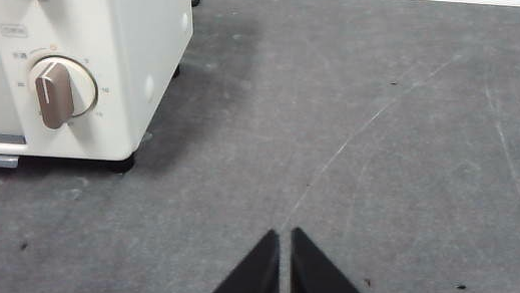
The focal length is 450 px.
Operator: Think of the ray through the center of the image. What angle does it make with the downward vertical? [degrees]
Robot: ~54 deg
